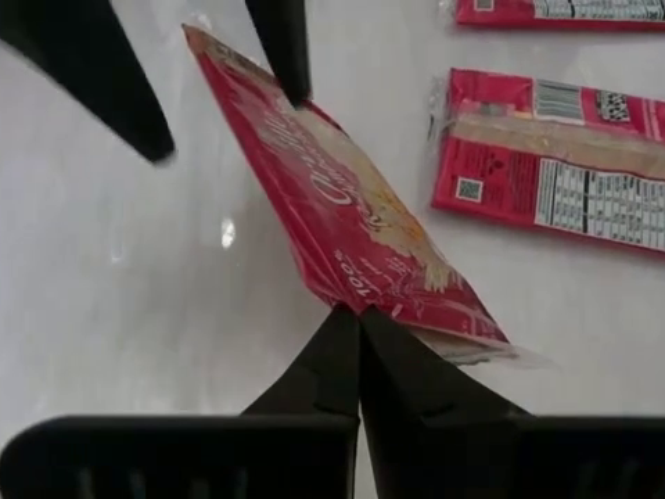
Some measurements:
| depth of the point at x=619, y=215 | 23 centimetres |
| depth of the point at x=629, y=139 | 25 centimetres |
| depth of the point at x=137, y=125 | 13 centimetres |
| depth of the point at x=349, y=67 | 29 centimetres |
| depth of the point at x=655, y=203 | 23 centimetres |
| depth of the point at x=475, y=336 | 14 centimetres |
| depth of the point at x=51, y=29 | 11 centimetres |
